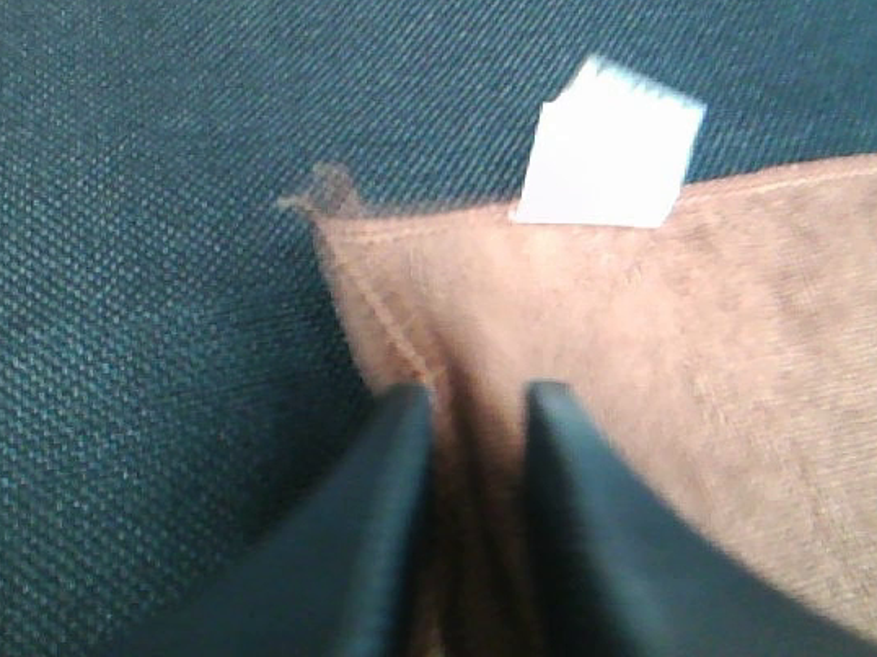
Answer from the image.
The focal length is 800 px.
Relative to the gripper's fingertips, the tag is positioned 3.1 centimetres right, 2.7 centimetres up and 7.0 centimetres forward.
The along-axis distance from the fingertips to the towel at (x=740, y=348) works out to 3.2 centimetres.
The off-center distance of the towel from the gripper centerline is 5.1 centimetres right.
